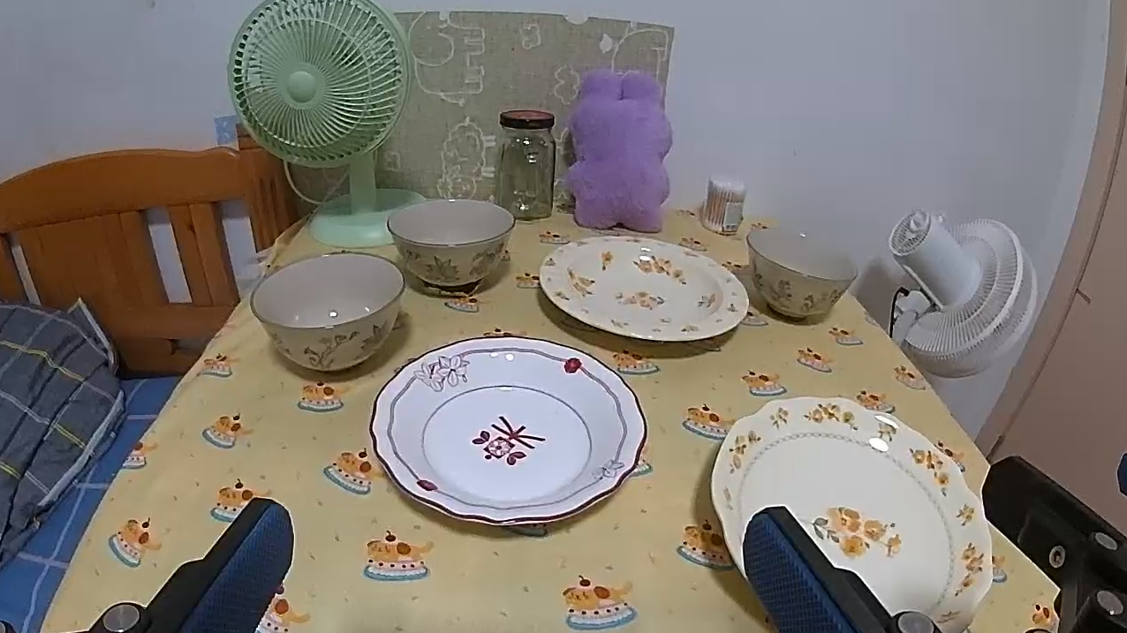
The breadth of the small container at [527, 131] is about 0.075 m.
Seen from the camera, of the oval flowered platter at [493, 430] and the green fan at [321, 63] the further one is the green fan.
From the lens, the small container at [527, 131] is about 0.652 m away.
